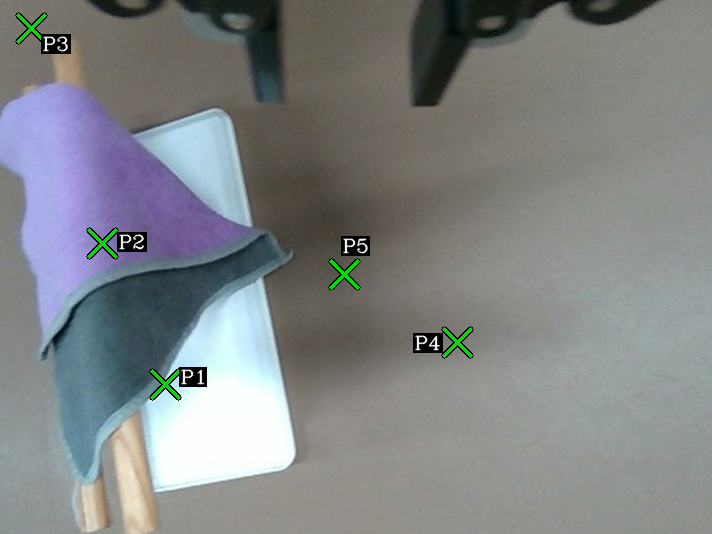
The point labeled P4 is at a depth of 37.1 centimeters.
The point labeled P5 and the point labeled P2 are 16.0 centimeters apart.
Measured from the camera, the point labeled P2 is 27.1 centimeters away.
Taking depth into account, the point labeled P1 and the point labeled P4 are 19.2 centimeters apart.
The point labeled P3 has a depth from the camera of 45.2 centimeters.
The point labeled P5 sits 38.8 centimeters from the camera.
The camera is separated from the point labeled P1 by 39.6 centimeters.
